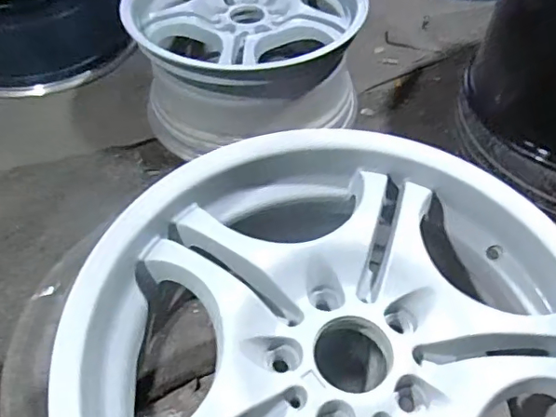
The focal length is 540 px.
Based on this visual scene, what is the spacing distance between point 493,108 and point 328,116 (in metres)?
0.320

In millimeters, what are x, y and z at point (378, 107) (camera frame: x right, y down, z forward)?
(220, -218, 1188)

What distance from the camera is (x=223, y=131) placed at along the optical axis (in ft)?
3.586

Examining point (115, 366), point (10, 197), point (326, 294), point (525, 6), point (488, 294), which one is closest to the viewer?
point (115, 366)

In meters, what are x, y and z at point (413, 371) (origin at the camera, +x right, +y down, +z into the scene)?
(0.116, 0.139, 0.448)

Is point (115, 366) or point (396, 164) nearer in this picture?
point (115, 366)

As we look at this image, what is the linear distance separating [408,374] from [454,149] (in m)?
0.710

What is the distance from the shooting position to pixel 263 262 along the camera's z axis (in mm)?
492

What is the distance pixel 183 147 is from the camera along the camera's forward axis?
110.7 cm

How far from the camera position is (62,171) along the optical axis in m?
1.125

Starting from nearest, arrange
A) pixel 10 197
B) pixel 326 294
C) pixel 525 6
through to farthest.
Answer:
pixel 326 294
pixel 525 6
pixel 10 197

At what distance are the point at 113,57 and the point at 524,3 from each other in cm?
94.9

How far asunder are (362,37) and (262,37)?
1.464ft

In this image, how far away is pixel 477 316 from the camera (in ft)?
1.562

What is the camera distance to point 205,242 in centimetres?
51.2

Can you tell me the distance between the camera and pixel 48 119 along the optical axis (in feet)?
3.991

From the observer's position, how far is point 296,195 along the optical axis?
0.586 metres

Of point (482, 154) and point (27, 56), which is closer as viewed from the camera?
point (482, 154)

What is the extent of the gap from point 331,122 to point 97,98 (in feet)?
1.742

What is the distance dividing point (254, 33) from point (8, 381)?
2.276ft

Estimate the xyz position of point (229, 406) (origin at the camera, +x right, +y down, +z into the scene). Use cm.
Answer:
(-3.8, 15.5, 41.5)

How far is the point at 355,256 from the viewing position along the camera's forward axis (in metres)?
0.502

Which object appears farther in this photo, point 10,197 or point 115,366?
point 10,197
